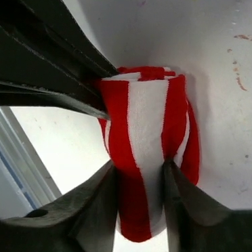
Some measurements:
how far sideways is the red-and-white striped sock at (145, 121) from the tool tip
Measure in centimetres. Digits only. Use signs: + is right.
0.3
